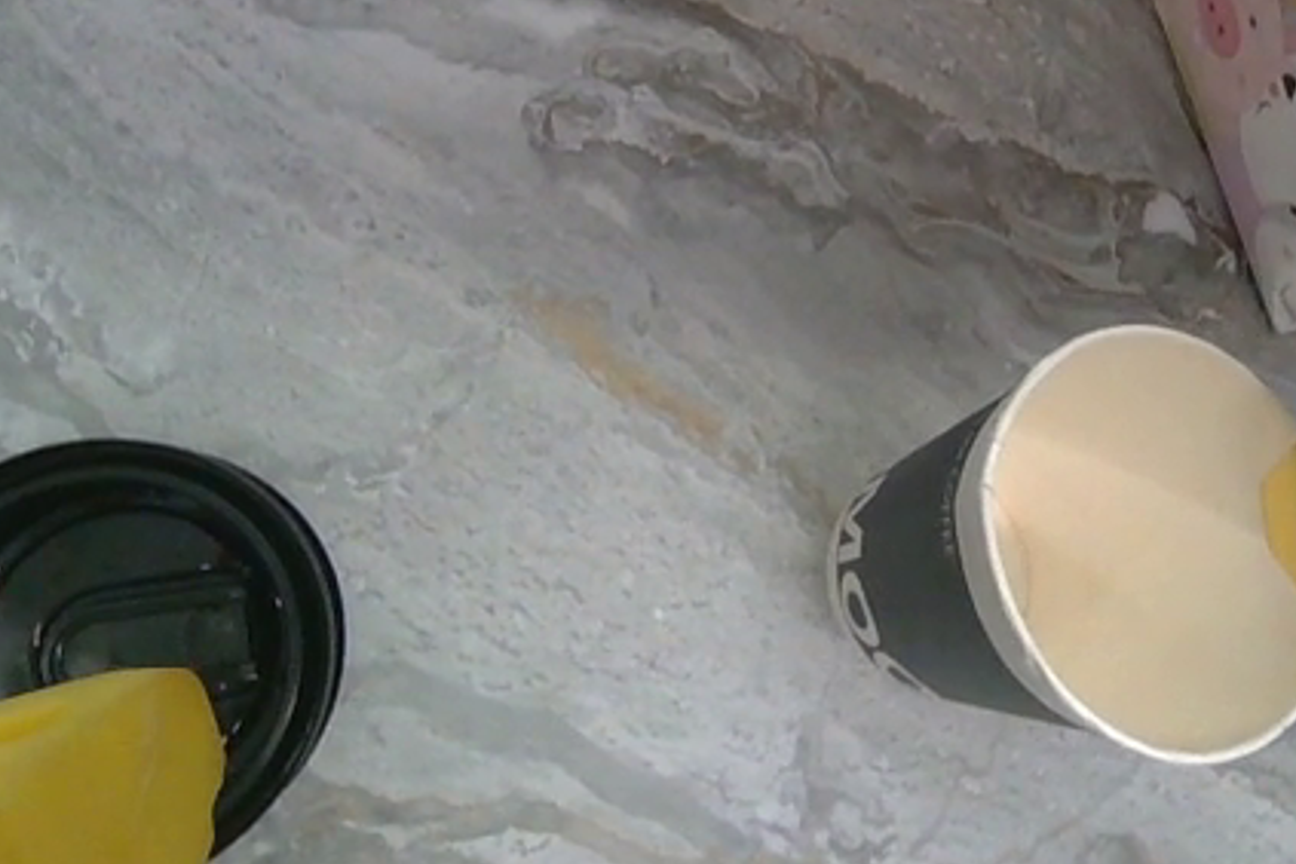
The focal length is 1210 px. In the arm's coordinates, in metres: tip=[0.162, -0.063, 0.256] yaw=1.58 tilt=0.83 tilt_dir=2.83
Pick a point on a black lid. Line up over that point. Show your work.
Black lid: pixel (108, 553)
Going straight down, the gripper lands at: (505, 699)
Offset right in the picture ≈ -0.094 m
Offset up in the picture ≈ 0.032 m
Picture right, in the arm's axes = (cos(yaw), sin(yaw)) = (cos(1.58), sin(1.58)) = (-0.009, 1.000)
Picture up, in the arm's axes = (-sin(yaw), cos(yaw)) = (-1.000, -0.009)
Move = offset right × picture right + offset up × picture up = -0.094 × (-0.009, 1.000) + 0.032 × (-1.000, -0.009) = (-0.031, -0.094) m
New position = tip + move = (0.162, -0.063) + (-0.031, -0.094) = (0.131, -0.157) m
Length of the move = √((-0.031)² + (-0.094)²) = 0.099 m
Lined up to begin with (within 0.02 m)? 0.099 ≥ 0.02, so no
